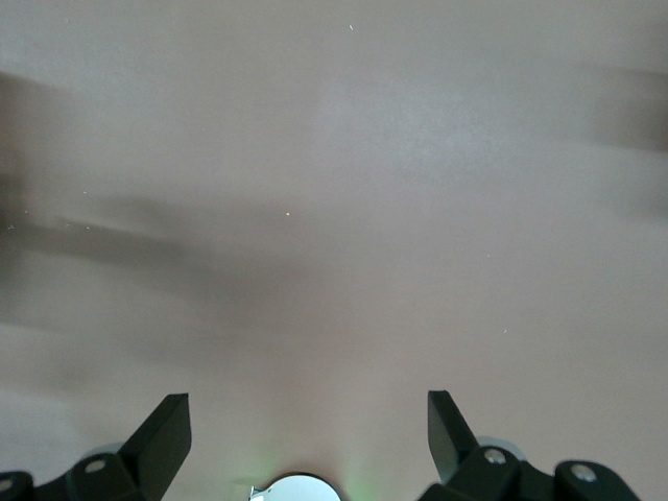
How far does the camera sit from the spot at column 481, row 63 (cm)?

55.0cm

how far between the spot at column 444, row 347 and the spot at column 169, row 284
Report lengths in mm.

451mm

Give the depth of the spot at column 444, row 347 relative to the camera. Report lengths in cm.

64.9cm

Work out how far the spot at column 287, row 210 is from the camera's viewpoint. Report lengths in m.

0.607m

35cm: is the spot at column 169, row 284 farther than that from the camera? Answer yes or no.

Yes

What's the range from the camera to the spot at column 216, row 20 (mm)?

550mm

